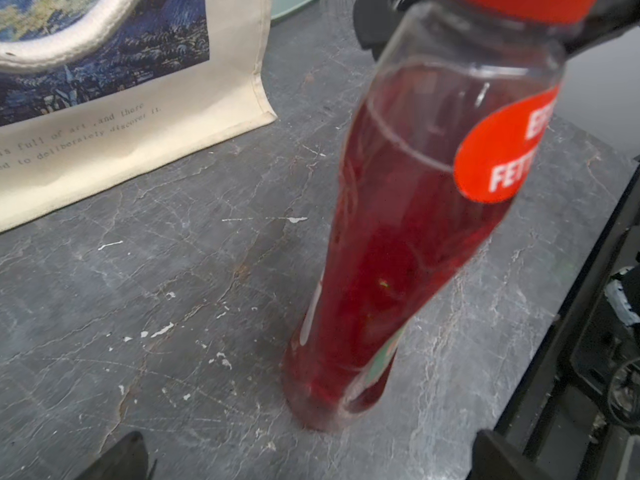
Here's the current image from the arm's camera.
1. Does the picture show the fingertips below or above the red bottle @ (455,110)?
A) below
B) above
A) below
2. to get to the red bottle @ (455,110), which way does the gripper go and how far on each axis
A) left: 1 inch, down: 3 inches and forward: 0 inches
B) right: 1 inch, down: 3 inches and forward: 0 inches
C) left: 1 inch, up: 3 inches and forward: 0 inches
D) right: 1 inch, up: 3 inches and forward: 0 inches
D) right: 1 inch, up: 3 inches and forward: 0 inches
